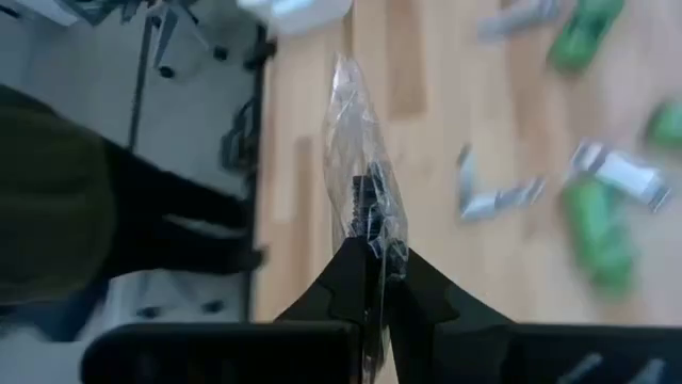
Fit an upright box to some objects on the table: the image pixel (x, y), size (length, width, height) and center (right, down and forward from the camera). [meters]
- green toy car: [603, 246], [0.100, 0.046, 0.028], [0.225, 0.038, 0.302] m

